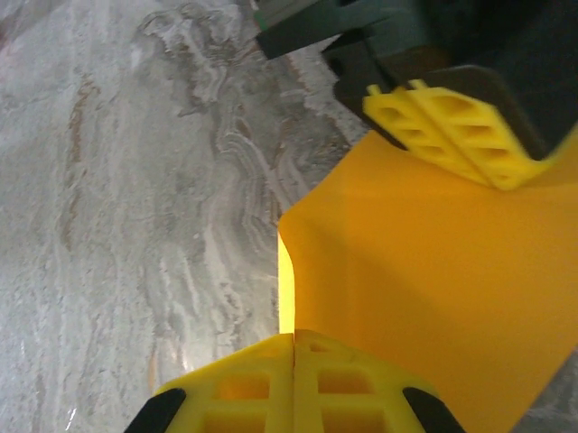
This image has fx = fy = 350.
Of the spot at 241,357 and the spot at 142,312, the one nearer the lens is the spot at 241,357.
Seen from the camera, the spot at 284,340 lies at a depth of 3 inches.
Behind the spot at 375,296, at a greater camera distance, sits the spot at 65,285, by 2 inches.
